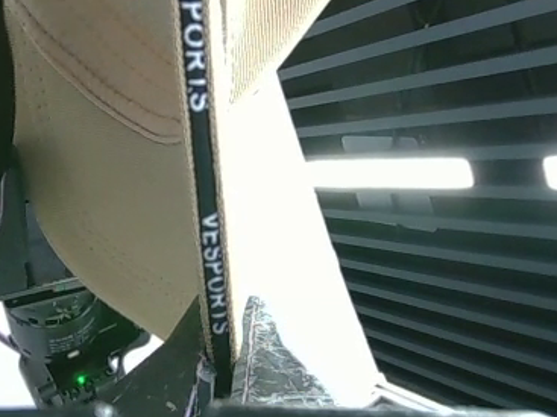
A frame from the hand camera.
1. how far is it the surface at (463, 152) to the surface at (553, 141)
A. 0.6 feet
B. 1.2 feet
C. 2.5 feet
B. 1.2 feet
2. Tell which is farther away: the surface at (553, 141) or the surface at (330, 328).
A. the surface at (553, 141)
B. the surface at (330, 328)
A. the surface at (553, 141)
3. Give me the range from the camera to the surface at (31, 257).
A. 0.4 feet
B. 0.2 feet
C. 0.9 feet
C. 0.9 feet
4. What's the camera-distance offset of the surface at (389, 290) beyond the surface at (554, 253)?
A. 4.2 feet
B. 2.9 feet
B. 2.9 feet
5. Depth reading at the surface at (334, 211)?
A. 6.1 feet
B. 10.3 feet
B. 10.3 feet
